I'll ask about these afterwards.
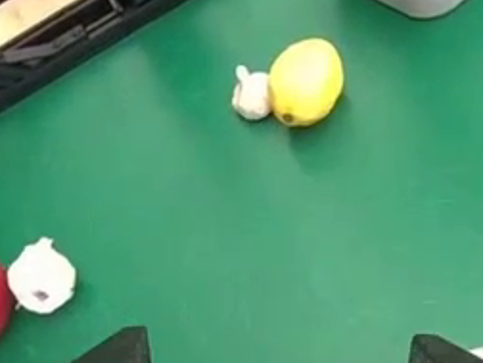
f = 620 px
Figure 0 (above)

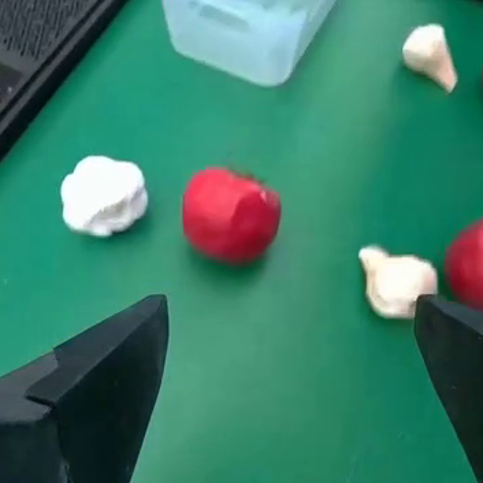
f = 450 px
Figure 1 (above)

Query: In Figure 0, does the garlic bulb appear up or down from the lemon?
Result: down
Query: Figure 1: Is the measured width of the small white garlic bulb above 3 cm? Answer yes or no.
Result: Yes.
